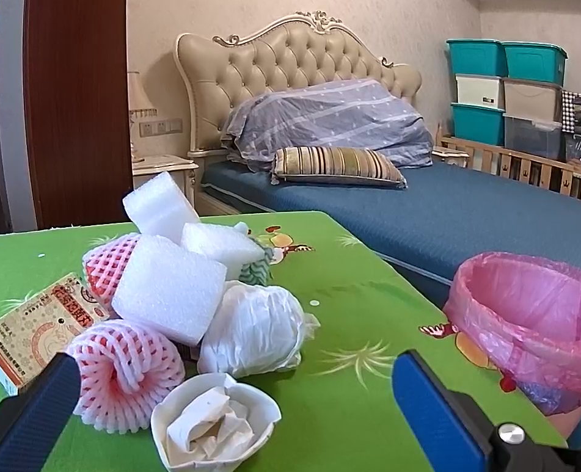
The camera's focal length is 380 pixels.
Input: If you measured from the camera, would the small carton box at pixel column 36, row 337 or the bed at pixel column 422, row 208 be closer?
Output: the small carton box
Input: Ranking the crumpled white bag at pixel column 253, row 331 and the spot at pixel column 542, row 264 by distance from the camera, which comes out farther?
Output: the spot at pixel column 542, row 264
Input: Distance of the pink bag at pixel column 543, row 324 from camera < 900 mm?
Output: yes
